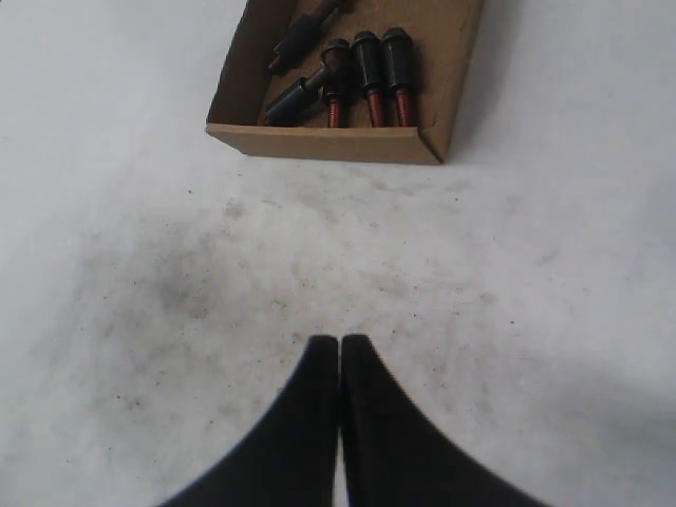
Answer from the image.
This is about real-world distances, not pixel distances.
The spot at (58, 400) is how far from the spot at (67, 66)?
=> 33.9 cm.
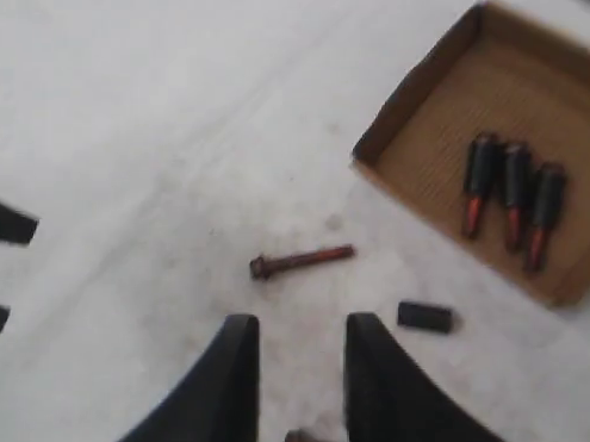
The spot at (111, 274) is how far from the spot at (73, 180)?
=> 8.7 cm.
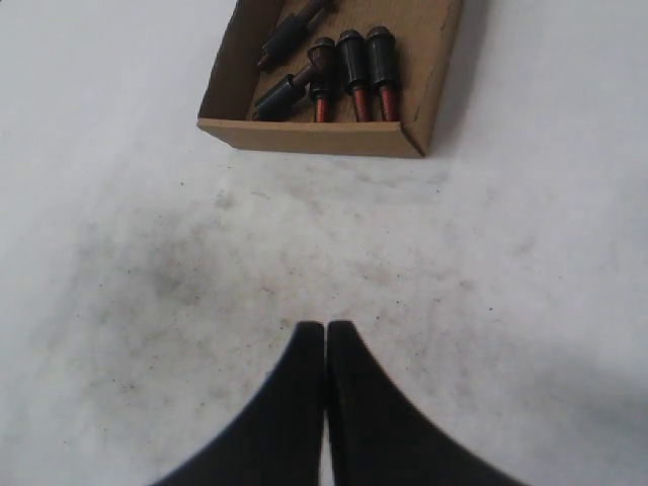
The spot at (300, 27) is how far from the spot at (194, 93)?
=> 10.6 cm.
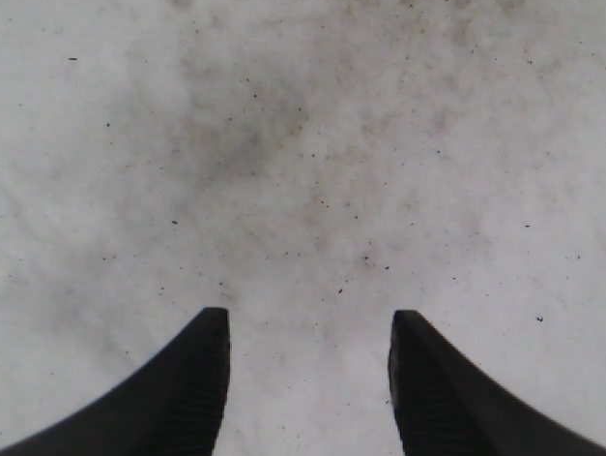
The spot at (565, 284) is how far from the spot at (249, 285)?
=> 15.3 cm.
